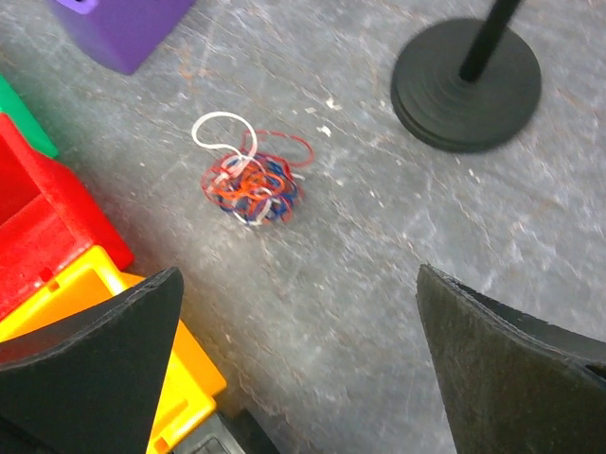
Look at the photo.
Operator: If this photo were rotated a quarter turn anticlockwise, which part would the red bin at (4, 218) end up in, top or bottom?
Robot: Bottom
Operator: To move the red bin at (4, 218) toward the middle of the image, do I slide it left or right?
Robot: Right
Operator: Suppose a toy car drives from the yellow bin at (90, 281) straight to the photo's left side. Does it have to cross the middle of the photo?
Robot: No
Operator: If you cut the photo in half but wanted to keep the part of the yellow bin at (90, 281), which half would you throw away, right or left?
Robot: Right
